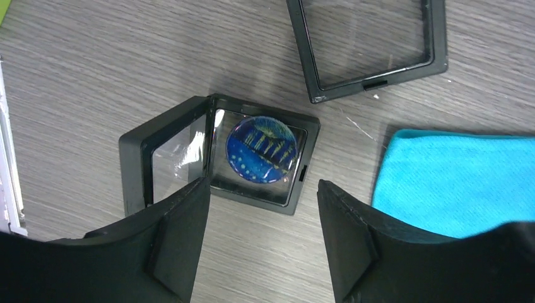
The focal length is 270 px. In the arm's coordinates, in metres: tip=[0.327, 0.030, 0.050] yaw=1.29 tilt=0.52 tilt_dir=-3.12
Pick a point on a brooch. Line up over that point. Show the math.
Brooch: pixel (262, 149)
Going straight down, the gripper lands at: (266, 172)
Error right in the image ≈ -0.003 m
Error up in the image ≈ 0.015 m
Image right, in the arm's axes = (cos(yaw), sin(yaw)) = (cos(1.29), sin(1.29)) = (0.277, 0.961)
Image up, in the arm's axes = (-sin(yaw), cos(yaw)) = (-0.961, 0.277)
Move = error right × image right + error up × image up = -0.003 × (0.277, 0.961) + 0.015 × (-0.961, 0.277) = (-0.015, 0.001) m
Target = tip + move = (0.327, 0.030) + (-0.015, 0.001) = (0.312, 0.031) m
Length of the move = √((-0.015)² + 0.001²) = 0.015 m
Already lined up (within 0.02 m)? 0.015 < 0.02, so yes
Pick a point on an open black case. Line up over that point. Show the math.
Open black case: pixel (134, 177)
Going straight down, the gripper lands at: (266, 172)
Error right in the image ≈ -0.042 m
Error up in the image ≈ 0.024 m
Image right, in the arm's axes = (cos(yaw), sin(yaw)) = (cos(1.29), sin(1.29)) = (0.277, 0.961)
Image up, in the arm's axes = (-sin(yaw), cos(yaw)) = (-0.961, 0.277)
Move = error right × image right + error up × image up = -0.042 × (0.277, 0.961) + 0.024 × (-0.961, 0.277) = (-0.035, -0.034) m
Target = tip + move = (0.327, 0.030) + (-0.035, -0.034) = (0.292, -0.004) m
Length of the move = √((-0.035)² + (-0.034)²) = 0.049 m
Already lined up (within 0.02 m)? 0.049 ≥ 0.02, so no
